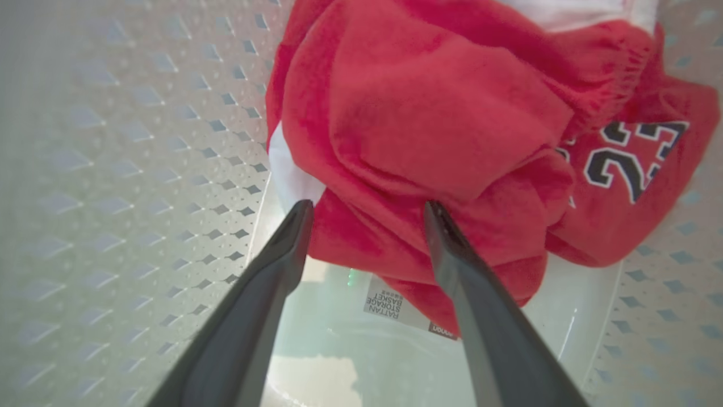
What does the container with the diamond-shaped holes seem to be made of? It seems to be made of plastic.
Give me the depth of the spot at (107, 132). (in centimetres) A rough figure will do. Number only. 7
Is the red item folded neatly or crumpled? It is crumpled in a loose heap.
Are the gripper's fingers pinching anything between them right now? No, the gripper's fingers are apart with nothing pinched between them.
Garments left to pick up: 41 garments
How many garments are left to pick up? 41 garments
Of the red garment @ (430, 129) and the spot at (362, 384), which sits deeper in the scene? spot at (362, 384)
